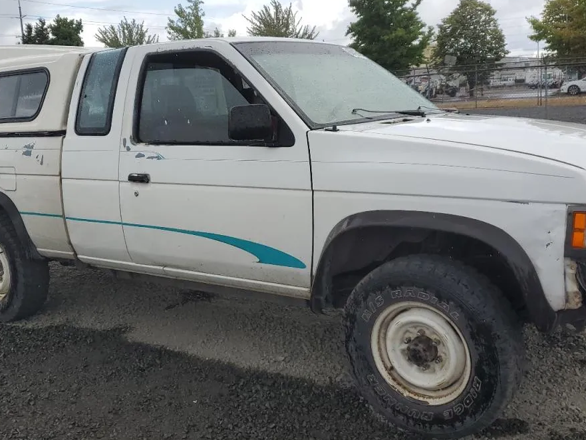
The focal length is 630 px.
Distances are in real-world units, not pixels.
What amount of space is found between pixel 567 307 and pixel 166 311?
3252 millimetres

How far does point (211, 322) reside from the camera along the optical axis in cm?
481

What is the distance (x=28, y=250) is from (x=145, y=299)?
3.50ft

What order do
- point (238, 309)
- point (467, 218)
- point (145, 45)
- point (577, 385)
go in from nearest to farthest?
point (467, 218) → point (577, 385) → point (145, 45) → point (238, 309)

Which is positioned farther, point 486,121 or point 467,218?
point 486,121

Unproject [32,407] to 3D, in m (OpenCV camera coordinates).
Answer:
(-1.50, 1.08, 3.61)

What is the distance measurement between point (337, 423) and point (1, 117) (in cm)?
343

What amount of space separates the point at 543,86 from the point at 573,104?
1.61 m

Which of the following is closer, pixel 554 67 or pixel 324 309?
pixel 324 309

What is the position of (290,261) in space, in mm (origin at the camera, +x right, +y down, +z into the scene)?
(-15, 227, 3461)

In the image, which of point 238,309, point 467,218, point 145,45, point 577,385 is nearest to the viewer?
point 467,218

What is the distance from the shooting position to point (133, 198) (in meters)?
4.00

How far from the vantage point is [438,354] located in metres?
3.09

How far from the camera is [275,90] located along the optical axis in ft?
11.3

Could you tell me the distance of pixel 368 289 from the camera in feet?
10.3

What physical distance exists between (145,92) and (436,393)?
2.53 meters

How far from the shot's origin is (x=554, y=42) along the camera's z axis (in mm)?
40442

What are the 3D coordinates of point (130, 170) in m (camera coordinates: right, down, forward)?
(-1.03, -0.31, 3.99)

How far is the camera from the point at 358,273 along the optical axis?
3.53 metres

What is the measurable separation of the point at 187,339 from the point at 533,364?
2318mm

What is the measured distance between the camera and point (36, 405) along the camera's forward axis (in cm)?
364

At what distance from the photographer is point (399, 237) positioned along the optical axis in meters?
3.20
